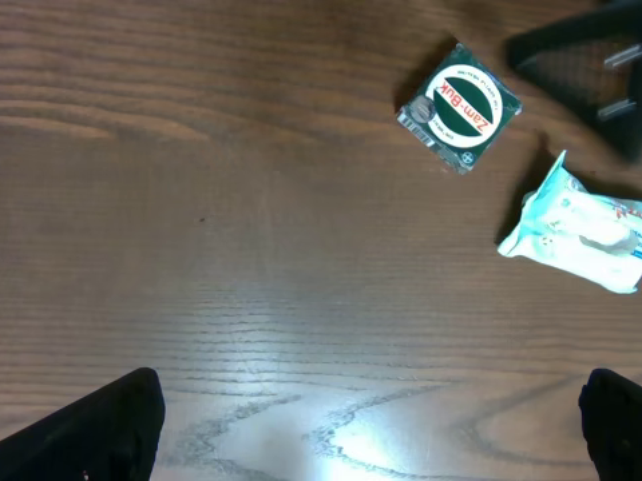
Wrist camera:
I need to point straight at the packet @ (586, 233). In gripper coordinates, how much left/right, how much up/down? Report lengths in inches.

6.1 right, then 2.3 down

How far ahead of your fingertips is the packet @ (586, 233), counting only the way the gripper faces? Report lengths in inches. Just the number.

8.2

